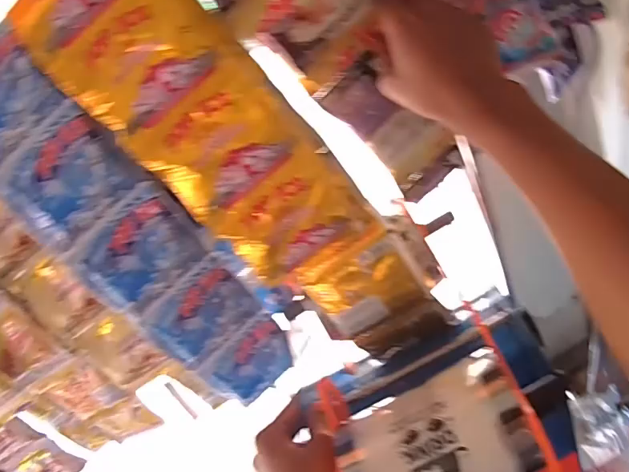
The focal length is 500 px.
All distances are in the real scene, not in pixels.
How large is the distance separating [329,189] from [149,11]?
7.45 inches

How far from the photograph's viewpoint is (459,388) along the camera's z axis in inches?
12.06

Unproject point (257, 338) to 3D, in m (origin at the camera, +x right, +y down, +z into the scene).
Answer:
(-0.057, 0.100, 0.479)

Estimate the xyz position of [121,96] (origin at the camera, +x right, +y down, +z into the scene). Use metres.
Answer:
(-0.129, -0.099, 0.309)

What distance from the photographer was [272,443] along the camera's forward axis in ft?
1.20

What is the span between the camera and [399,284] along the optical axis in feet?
1.44

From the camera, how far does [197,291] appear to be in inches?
16.46

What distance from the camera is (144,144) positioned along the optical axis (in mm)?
331

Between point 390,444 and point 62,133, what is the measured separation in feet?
1.04

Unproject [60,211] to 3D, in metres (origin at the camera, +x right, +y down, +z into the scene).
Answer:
(-0.189, -0.025, 0.335)

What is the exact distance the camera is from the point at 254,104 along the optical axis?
337mm

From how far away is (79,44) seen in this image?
28.5 cm

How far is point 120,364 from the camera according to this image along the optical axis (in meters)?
0.45

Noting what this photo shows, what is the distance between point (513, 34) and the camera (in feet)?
1.22
